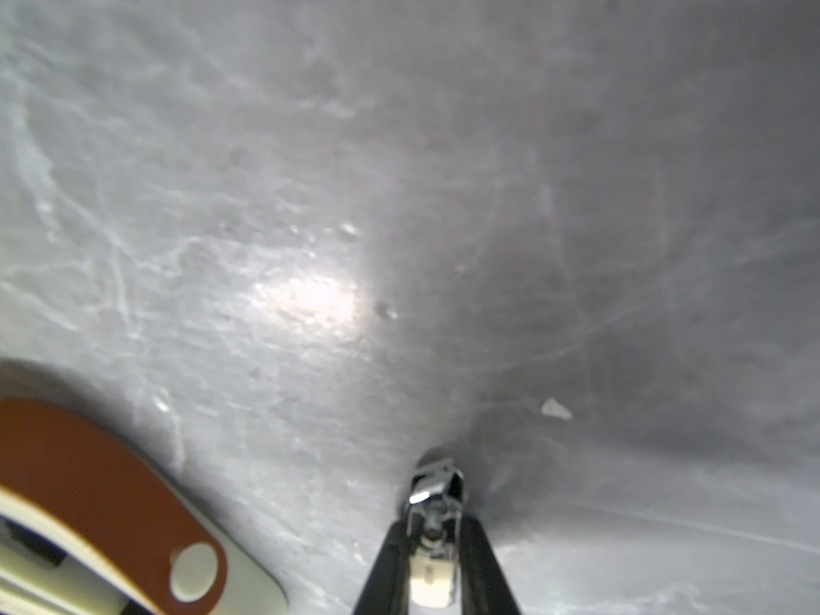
Query: how far away is the small clipper located at 430,489 from the camera in this shot
[A] 8.2 centimetres
[B] 5.0 centimetres
[C] 13.7 centimetres
[D] 3.0 centimetres
Result: [A]
Query: How far is the cream case located at 253,600 from my fingertips?
[A] 1.6 centimetres
[B] 2.9 centimetres
[C] 5.2 centimetres
Result: [C]
Query: Compute the lateral displacement of the small clipper located at 430,489 from the center of the fingertips.
Result: Right 0.3 centimetres
